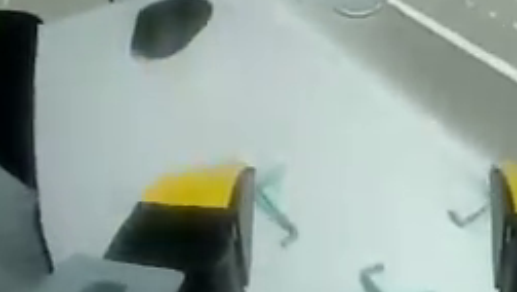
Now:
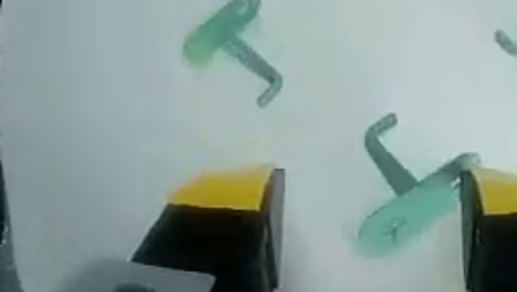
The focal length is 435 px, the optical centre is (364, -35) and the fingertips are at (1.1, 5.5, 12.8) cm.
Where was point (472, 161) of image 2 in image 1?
out of view
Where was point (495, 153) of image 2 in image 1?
out of view
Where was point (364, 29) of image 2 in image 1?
[359, 202]
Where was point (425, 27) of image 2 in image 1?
[404, 206]
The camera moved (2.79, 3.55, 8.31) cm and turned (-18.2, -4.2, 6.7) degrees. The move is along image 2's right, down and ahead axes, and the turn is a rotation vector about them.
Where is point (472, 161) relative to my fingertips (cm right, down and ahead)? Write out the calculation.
Match in image 1: out of view, so can't triangulate
Depth by eye ~ 13.8 cm
Right of the camera ~ 3.8 cm
Down from the camera ~ 6.8 cm
Offset = (right, down, depth) - fingertips = (3.8, 6.8, 13.8) - (1.1, 5.5, 12.8) = (2.7, 1.3, 1.0) cm
Between the fingers? maybe
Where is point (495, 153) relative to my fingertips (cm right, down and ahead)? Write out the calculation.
Match in image 1: out of view, so can't triangulate
Depth by eye ~ 13.8 cm
Right of the camera ~ 4.6 cm
Down from the camera ~ 6.6 cm
Offset = (right, down, depth) - fingertips = (4.6, 6.6, 13.8) - (1.1, 5.5, 12.8) = (3.5, 1.1, 1.0) cm
Between the fingers? maybe
